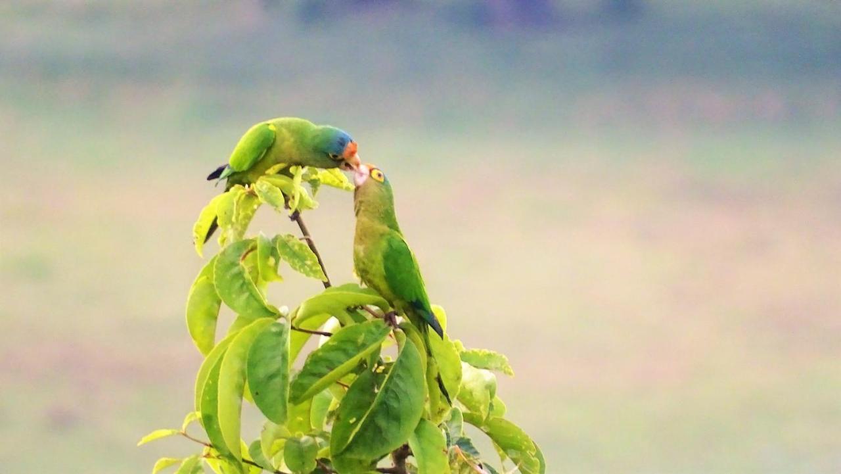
Operator: Measure how far the green leaf @ (236, 384) and the parrot with yellow eye ring @ (389, 255) are from each other.
Robot: ~18.6 centimetres
Operator: Tell me how far into the scene the spot at pixel (240, 171) sits, measured from the camera.
Robot: ~117.2 centimetres
Operator: The spot at pixel (414, 322) and the spot at pixel (240, 171): distance?
Robot: ~23.3 centimetres
Operator: Range to the parrot with yellow eye ring @ (389, 255)?
Robot: ~109.9 centimetres
Operator: Could you estimate how far the spot at pixel (384, 202) is from the camera?
Robot: ~112.0 centimetres
